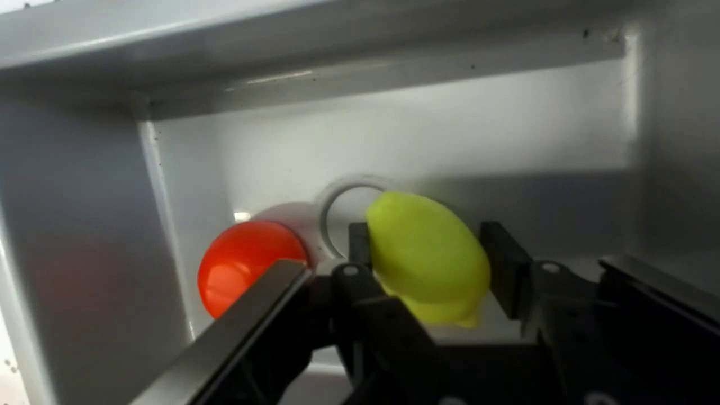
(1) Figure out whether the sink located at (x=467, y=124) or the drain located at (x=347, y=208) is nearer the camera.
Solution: the sink
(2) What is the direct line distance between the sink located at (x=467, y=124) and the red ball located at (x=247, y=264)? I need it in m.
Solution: around 0.108 meters
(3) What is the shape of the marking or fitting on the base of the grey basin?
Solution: It is circular.
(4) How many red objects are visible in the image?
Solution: There is one red object visible.
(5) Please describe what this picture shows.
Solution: A black robotic gripper is positioned around a yellow, lemon-like object inside a grey basin resembling a sink, with a rounded red object beside it.
